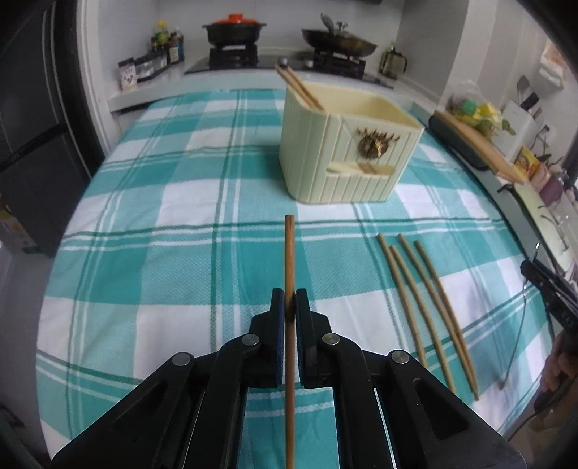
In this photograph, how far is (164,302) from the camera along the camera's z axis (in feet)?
0.595

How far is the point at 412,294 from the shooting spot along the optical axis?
214mm

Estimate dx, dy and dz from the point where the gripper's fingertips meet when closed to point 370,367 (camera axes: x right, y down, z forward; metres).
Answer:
(0.028, 0.008, -0.069)

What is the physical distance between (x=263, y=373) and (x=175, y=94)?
27.13 inches

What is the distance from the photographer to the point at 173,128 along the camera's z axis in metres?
0.375

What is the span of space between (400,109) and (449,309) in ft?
0.873

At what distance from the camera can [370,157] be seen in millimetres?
225

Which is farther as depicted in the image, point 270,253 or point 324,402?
point 270,253

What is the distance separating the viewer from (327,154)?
0.709ft

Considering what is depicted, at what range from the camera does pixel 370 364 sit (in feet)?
0.205

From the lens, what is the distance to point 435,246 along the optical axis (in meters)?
0.259

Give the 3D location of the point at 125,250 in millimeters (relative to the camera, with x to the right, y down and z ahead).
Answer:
(-184, 13, 206)

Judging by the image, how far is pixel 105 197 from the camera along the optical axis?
247 mm

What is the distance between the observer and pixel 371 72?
848 millimetres

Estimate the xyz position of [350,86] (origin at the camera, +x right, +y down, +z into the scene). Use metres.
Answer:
(0.193, -0.467, 0.547)

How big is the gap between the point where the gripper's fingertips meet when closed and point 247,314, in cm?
7.4

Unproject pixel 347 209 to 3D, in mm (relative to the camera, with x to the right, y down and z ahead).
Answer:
(77, -38, 279)

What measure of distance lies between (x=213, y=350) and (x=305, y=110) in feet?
0.759

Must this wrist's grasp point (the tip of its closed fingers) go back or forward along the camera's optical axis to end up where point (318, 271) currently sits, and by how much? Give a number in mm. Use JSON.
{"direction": "forward", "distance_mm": 91}

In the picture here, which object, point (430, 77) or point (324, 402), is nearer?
point (324, 402)

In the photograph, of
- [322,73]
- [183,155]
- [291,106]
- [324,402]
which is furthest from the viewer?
[322,73]

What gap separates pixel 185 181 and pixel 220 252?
131 millimetres

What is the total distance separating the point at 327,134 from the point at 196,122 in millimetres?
334

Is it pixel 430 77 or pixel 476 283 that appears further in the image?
pixel 430 77

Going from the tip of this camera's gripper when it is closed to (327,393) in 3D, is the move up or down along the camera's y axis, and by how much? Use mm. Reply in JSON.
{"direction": "down", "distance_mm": 94}

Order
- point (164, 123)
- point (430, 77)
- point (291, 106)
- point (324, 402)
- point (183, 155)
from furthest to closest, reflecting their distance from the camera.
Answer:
point (430, 77) > point (164, 123) > point (183, 155) > point (291, 106) > point (324, 402)

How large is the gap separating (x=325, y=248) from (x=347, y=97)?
22.5 cm
